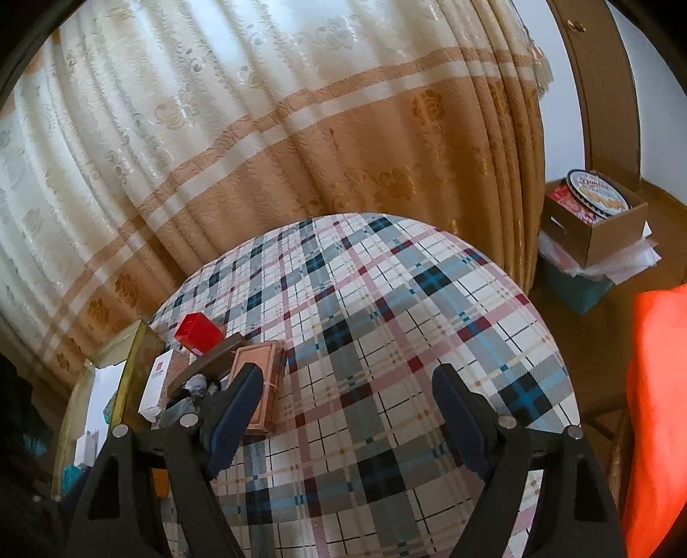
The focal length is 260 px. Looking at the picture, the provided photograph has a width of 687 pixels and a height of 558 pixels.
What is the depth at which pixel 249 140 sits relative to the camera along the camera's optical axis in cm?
33.2

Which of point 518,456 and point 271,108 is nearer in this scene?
point 518,456

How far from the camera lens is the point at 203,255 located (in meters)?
0.462

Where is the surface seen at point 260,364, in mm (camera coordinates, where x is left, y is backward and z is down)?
(65, -188, 52)

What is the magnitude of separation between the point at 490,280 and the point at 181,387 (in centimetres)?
26.7

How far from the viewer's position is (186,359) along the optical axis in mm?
259

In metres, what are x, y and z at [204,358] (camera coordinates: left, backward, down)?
(0.130, -0.212, 0.057)

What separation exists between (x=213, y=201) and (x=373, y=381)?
40.9cm

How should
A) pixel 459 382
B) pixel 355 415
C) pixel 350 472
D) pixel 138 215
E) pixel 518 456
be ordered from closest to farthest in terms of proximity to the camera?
pixel 518 456 < pixel 459 382 < pixel 350 472 < pixel 355 415 < pixel 138 215

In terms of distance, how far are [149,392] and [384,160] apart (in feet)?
1.815

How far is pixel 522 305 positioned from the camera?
140mm

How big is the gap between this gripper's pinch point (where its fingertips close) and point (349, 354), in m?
0.051

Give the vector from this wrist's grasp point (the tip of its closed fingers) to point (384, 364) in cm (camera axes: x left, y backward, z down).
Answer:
(-2.2, -3.2, 0.7)

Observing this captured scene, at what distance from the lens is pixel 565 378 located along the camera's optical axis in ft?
0.322

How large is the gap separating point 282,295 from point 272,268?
0.064 meters

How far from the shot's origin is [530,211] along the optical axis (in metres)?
0.529

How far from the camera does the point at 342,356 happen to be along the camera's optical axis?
18.2 cm

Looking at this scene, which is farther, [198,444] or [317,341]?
[317,341]

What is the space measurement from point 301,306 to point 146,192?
0.409 metres

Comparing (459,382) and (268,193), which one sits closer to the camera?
(459,382)

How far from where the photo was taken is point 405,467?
0.357 ft

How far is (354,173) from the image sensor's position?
0.487 meters

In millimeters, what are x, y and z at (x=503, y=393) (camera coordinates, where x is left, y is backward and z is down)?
(-80, -111, 50)

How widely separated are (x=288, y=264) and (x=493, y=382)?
0.253 m

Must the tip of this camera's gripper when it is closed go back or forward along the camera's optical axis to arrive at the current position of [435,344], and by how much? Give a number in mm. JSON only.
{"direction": "forward", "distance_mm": 23}

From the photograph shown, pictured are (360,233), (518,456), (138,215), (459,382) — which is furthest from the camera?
(138,215)

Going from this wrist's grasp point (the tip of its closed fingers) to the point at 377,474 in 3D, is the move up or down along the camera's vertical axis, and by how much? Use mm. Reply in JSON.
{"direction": "down", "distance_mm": 55}
